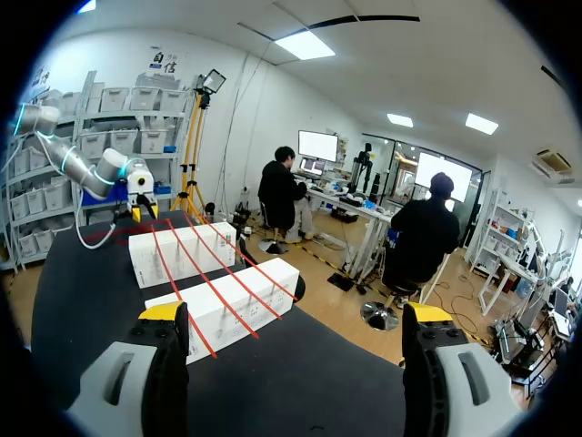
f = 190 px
Prompt: Which object lies further away from the lens, point <326, 65> or the blocks located at <219, 307>?
Response: Point <326, 65>

Prompt: How far off is point <262, 94> from whoever took this picture?
Response: Approx. 2.49 metres

Prompt: Has point <396, 108> got more than 1 metre of space between it and the camera? (yes/no)
Response: Yes

Prompt: Let me know how far beyond point <188, 290> point <165, 157> sits along the viewing direction.
Response: Approx. 1.17 metres

Prompt: For the log: distance between point <386, 118> and the blocks located at <219, 307>?
Response: Approx. 5.06 metres

Prompt: depth from camera for point <396, 152>
Response: Approx. 4.65 metres

